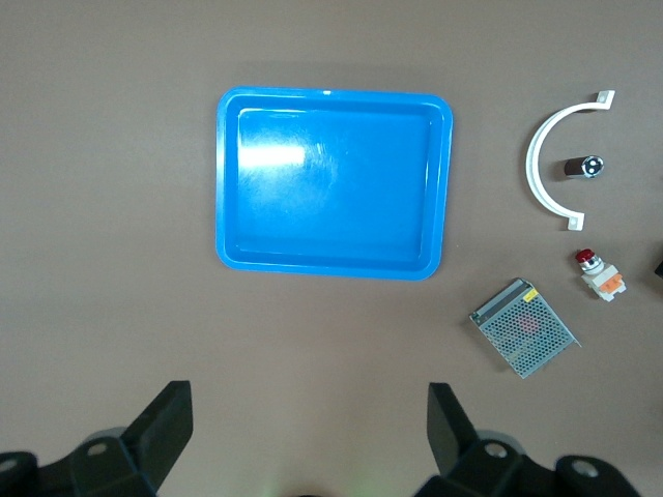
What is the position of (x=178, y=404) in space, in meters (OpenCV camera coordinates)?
(-0.054, 0.053, 0.138)

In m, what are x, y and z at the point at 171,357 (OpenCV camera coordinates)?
(-0.273, 0.175, 0.668)

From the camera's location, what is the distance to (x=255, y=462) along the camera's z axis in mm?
696

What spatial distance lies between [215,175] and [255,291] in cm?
19.1

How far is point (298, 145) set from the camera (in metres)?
0.60

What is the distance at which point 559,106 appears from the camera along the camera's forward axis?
1.901 ft

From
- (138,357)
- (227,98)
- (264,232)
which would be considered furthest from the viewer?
(138,357)

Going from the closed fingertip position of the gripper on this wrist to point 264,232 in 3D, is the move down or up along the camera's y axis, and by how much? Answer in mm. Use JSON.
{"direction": "up", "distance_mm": 94}

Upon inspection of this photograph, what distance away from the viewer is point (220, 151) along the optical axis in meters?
0.59

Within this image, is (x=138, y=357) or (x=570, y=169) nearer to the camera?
(x=570, y=169)

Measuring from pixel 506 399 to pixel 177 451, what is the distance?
0.65 meters

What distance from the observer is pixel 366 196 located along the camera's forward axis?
2.001ft

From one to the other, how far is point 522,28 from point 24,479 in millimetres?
688

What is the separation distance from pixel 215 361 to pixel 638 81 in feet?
2.52

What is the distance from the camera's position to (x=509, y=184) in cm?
60.1

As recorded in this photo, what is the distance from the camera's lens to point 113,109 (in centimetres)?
60.3

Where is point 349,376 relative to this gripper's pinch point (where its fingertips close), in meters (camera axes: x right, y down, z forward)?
(0.035, 0.141, 0.498)

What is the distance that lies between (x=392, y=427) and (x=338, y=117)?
50.9cm

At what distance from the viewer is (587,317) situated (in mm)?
631

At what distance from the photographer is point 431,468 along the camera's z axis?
0.69m

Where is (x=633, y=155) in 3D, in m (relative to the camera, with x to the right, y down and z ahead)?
(0.441, -0.143, 0.587)

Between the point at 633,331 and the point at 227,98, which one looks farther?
the point at 633,331

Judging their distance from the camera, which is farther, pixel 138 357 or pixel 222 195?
pixel 138 357

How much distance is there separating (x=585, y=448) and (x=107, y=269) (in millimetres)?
847

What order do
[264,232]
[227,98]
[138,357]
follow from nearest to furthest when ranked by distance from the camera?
[227,98] < [264,232] < [138,357]

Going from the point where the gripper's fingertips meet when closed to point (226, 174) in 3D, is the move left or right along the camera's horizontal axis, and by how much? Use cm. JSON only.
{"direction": "left", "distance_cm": 15.0}

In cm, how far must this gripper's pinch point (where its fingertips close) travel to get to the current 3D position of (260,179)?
49.0
